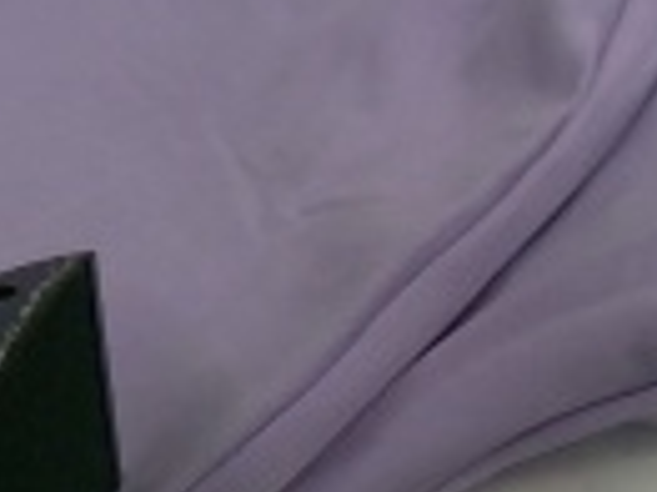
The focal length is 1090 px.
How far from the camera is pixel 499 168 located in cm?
11.6

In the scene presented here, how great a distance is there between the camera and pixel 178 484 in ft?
0.34

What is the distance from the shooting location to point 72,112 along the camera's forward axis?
0.15 m

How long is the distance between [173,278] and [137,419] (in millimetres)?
20

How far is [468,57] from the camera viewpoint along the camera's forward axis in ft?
0.44

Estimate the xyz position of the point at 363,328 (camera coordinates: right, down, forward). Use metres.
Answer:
(0.004, 0.008, 0.106)

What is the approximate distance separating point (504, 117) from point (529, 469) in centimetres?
3.9

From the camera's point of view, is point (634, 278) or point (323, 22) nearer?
point (634, 278)

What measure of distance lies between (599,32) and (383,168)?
0.03 meters

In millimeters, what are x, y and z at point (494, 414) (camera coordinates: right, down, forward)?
(16, 16, 101)

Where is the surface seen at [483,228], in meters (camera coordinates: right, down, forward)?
(0.016, -0.002, 0.109)

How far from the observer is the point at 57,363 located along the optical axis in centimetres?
8.4

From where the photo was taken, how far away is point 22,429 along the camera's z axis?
0.08 meters

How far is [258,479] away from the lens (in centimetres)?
10.2

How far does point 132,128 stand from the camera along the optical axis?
14.6 cm

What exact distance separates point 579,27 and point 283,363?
51mm

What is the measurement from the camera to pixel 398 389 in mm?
104

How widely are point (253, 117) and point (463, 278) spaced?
4.6cm

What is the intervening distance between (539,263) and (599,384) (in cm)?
1.4
